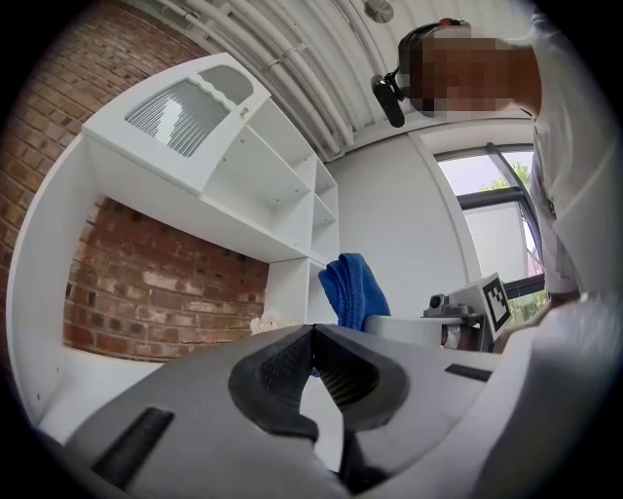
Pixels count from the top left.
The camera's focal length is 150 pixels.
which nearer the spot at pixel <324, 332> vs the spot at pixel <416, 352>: The spot at pixel <416, 352>.
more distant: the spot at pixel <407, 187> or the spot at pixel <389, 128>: The spot at pixel <389, 128>.
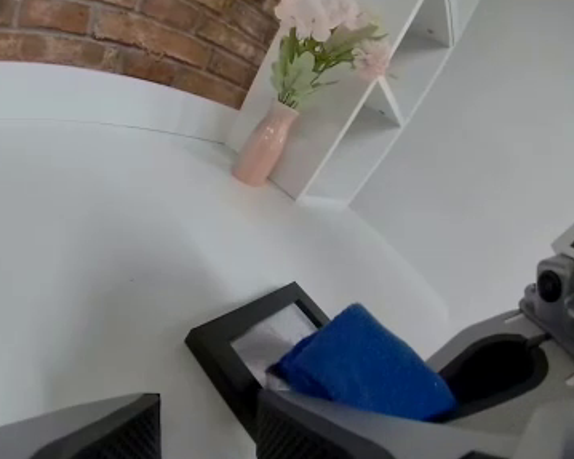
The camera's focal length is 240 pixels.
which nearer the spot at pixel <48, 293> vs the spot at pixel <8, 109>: The spot at pixel <48, 293>.
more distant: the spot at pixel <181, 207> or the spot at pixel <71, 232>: The spot at pixel <181, 207>.
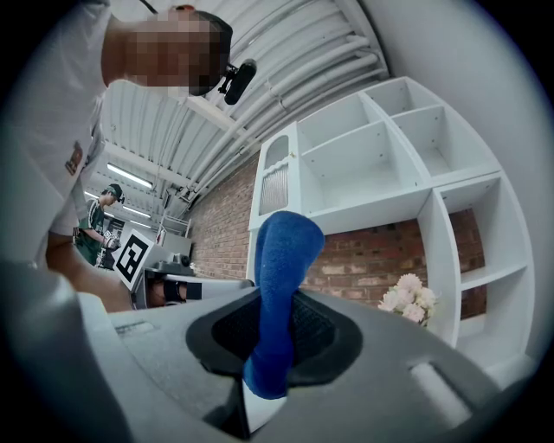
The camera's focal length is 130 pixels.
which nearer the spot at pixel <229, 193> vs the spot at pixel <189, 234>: The spot at pixel <229, 193>.
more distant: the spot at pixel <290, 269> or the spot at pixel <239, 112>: The spot at pixel <239, 112>.
